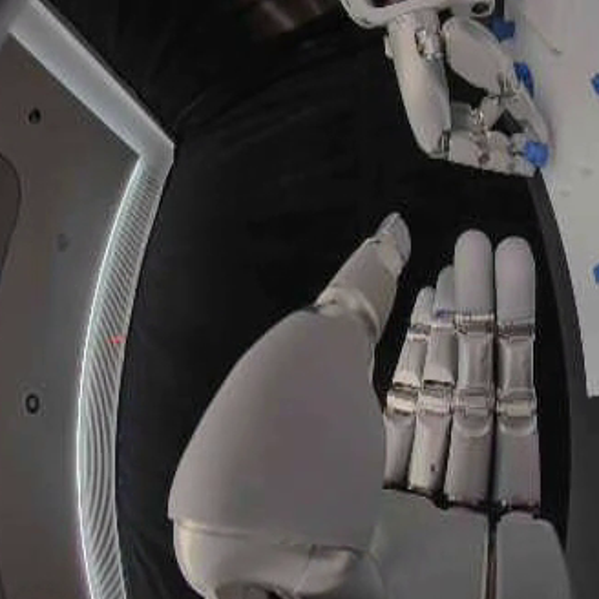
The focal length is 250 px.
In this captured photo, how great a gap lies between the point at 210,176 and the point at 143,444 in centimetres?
110.4

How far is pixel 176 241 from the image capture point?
1248 mm

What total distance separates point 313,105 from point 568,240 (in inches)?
48.79

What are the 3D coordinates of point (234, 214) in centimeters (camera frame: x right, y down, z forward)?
(-29.2, -30.2, 109.8)

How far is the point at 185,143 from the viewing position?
169.1 centimetres

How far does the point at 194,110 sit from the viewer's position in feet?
5.186

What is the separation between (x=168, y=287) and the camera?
1.145 m

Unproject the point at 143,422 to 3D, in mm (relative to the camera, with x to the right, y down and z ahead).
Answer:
(-709, 394, 953)

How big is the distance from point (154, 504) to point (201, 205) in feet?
3.654

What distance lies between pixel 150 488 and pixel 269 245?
92.0 cm

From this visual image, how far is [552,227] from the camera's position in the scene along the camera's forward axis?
6.67 inches

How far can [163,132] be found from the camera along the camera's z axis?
155.3cm

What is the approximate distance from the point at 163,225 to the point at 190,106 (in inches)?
29.99

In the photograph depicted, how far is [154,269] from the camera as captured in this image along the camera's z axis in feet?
4.164

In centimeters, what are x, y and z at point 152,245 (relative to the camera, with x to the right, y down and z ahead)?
(-86.9, -27.0, 137.0)

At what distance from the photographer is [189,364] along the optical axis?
3.019ft

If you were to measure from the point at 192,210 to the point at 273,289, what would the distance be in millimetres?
729

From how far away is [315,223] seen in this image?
0.875 meters
